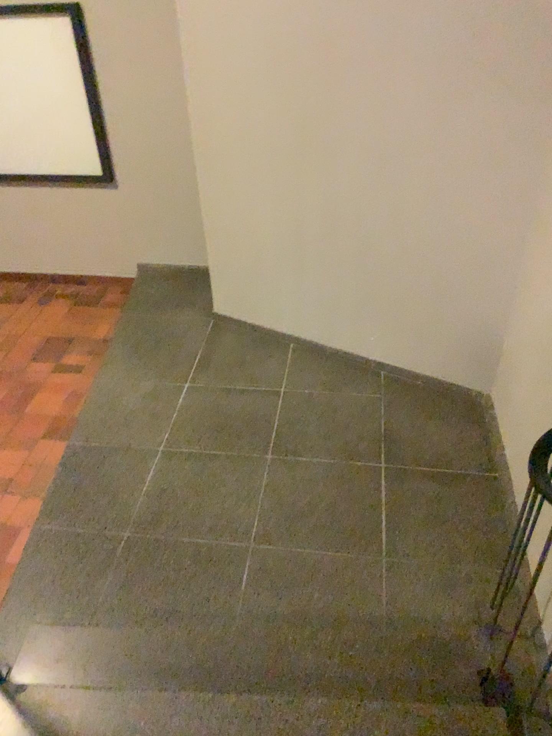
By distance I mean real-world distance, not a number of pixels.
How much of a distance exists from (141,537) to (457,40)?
2540 millimetres

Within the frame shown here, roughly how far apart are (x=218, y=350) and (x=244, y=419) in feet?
2.21

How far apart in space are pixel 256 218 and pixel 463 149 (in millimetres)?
1268

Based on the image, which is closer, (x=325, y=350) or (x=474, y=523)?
(x=474, y=523)

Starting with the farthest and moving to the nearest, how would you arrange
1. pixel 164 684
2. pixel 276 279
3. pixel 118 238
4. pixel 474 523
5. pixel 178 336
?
pixel 118 238
pixel 178 336
pixel 276 279
pixel 474 523
pixel 164 684

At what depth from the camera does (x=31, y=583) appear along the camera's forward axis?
260 cm

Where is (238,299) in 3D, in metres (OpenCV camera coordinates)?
(-0.24, -0.40, 4.01)

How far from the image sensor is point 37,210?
467 cm

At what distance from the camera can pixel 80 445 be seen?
10.7 ft

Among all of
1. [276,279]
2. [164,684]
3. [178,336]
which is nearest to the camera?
[164,684]

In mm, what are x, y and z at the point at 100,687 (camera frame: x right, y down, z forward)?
(-569, 1068, 2002)

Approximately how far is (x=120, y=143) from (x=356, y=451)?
271cm

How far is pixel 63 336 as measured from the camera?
4.39 metres

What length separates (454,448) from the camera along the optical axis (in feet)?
10.3

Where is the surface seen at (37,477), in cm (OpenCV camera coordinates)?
(-127, 63, 328)

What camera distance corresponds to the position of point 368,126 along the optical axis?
2939 millimetres

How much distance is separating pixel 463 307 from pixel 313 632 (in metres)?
1.79

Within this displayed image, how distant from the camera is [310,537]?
2736 mm

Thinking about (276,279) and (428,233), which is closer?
(428,233)

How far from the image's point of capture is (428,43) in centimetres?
261

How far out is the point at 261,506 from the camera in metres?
2.90

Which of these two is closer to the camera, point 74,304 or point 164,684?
point 164,684

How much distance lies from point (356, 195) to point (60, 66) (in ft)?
7.47
